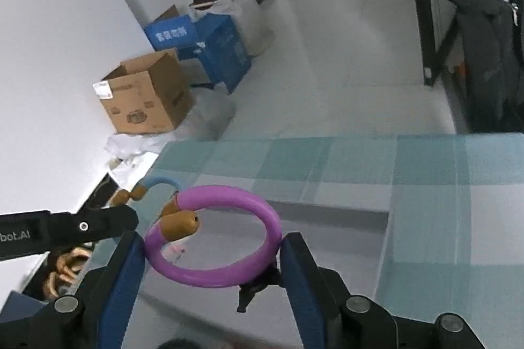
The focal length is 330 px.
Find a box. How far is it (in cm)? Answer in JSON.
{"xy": [146, 95], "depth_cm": 101.0}
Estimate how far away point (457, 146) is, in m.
0.25
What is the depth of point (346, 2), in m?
1.64
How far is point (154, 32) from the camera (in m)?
1.29
